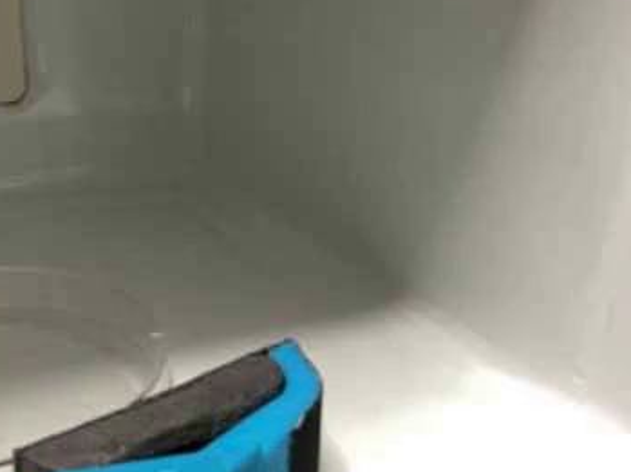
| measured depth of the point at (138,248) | 12.2 inches |
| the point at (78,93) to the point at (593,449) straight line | 10.4 inches |
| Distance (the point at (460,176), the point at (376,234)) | 2.0 inches |
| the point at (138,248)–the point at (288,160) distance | 3.0 inches |
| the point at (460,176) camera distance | 10.1 inches |
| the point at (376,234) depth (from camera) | 11.8 inches |
